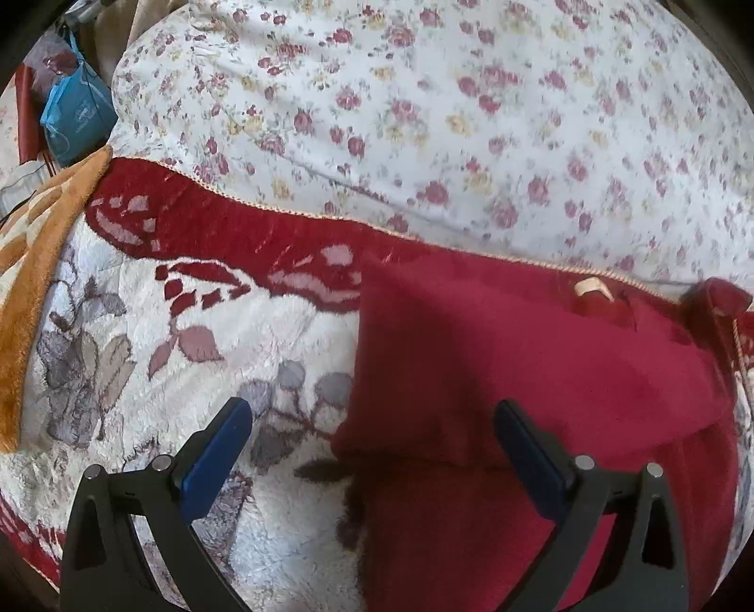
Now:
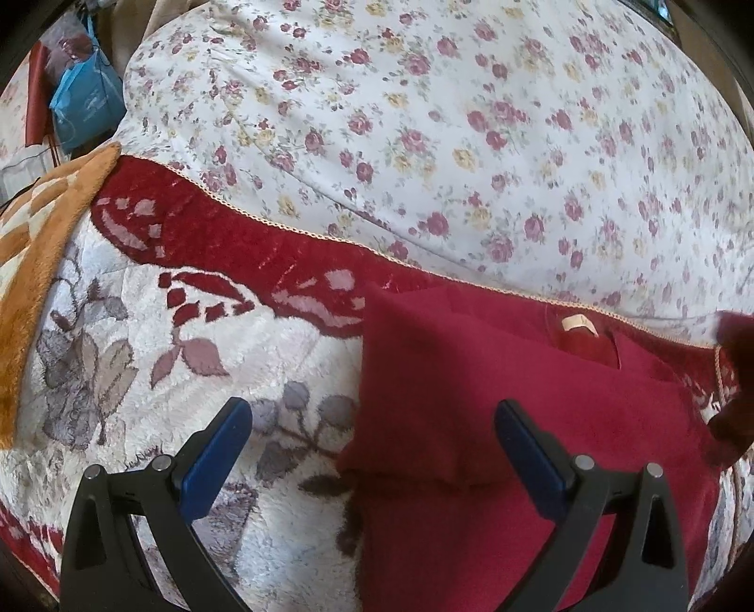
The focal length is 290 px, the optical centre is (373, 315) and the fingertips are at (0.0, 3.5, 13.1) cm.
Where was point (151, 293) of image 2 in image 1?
[149, 287]
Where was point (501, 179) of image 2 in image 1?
[498, 143]
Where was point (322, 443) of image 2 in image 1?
[319, 424]
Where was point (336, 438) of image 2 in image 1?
[334, 418]
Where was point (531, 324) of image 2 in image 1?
[542, 290]
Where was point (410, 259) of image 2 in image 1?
[411, 232]
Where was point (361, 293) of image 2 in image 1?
[359, 267]
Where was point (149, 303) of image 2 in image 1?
[147, 296]
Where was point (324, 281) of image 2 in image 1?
[321, 257]
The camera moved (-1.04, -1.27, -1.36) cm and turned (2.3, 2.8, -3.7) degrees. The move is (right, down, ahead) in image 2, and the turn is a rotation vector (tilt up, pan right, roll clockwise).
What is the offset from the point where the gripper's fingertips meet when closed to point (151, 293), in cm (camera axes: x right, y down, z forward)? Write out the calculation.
In image 1: (149, 287)
Lens distortion: too large to triangulate
Depth by eye ≈ 23.0 cm
Right of the camera ≈ -22.3 cm
Down from the camera ≈ -2.2 cm
From the fingertips = (right, down, depth) - fingertips = (-22.3, -2.2, 23.0) - (0.0, 3.5, 13.1) = (-22.3, -5.7, 9.9) cm
Would the fingertips close on that exact spot? no
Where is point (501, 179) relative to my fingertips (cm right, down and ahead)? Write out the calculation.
In image 1: (498, 143)
Lens distortion: too large to triangulate
Depth by eye ≈ 26.6 cm
Right of the camera ≈ 13.8 cm
Down from the camera ≈ -14.7 cm
From the fingertips = (right, down, depth) - fingertips = (13.8, -14.7, 26.6) - (0.0, 3.5, 13.1) = (13.8, -18.2, 13.5) cm
Would the fingertips close on that exact spot? no
